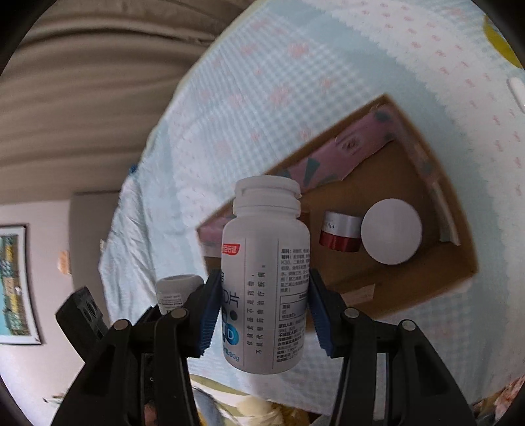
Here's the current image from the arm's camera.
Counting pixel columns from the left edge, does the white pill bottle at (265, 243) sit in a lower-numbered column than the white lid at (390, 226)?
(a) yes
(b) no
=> (a) yes
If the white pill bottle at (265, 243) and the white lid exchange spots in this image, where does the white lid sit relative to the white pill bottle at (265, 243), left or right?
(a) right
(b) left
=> (b) left
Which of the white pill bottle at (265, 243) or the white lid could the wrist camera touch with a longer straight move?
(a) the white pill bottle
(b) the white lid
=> (b) the white lid
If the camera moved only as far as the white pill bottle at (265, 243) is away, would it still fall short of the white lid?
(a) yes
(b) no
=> (a) yes
